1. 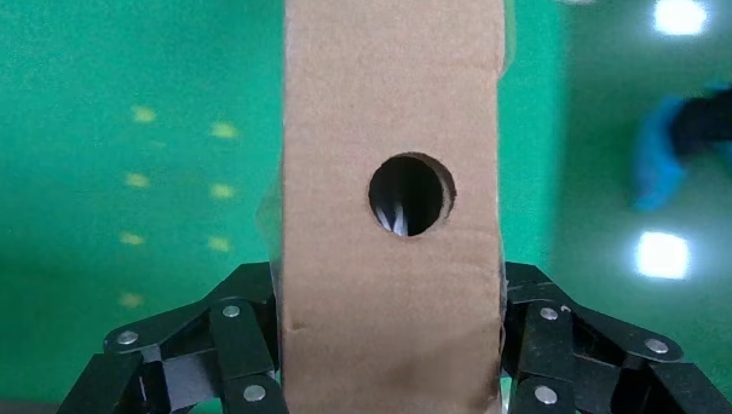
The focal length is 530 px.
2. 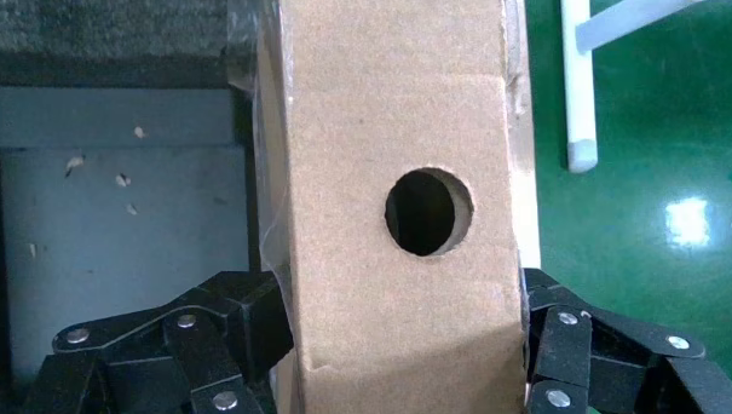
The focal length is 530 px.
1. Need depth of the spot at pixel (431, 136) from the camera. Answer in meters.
Along the camera's viewing axis, the spot at pixel (431, 136) is 0.12 m out.
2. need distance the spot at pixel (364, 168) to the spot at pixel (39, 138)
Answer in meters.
The spot at pixel (364, 168) and the spot at pixel (39, 138) sit about 0.32 m from each other.
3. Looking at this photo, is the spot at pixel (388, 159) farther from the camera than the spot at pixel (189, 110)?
no
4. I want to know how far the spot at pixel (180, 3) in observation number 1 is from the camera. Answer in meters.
The spot at pixel (180, 3) in observation number 1 has a depth from the camera of 0.49 m.
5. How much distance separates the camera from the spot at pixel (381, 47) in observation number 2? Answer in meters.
From the lens, the spot at pixel (381, 47) in observation number 2 is about 0.11 m away.
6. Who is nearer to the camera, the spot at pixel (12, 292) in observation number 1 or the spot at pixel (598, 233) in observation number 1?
Of the spot at pixel (12, 292) in observation number 1 and the spot at pixel (598, 233) in observation number 1, the shallower in depth is the spot at pixel (12, 292) in observation number 1.
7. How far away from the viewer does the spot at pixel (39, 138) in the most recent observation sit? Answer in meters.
Relative to the camera, the spot at pixel (39, 138) in the most recent observation sits at a depth of 0.35 m.
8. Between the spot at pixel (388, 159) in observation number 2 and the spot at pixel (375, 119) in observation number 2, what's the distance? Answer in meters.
The distance of the spot at pixel (388, 159) in observation number 2 from the spot at pixel (375, 119) in observation number 2 is about 0.01 m.
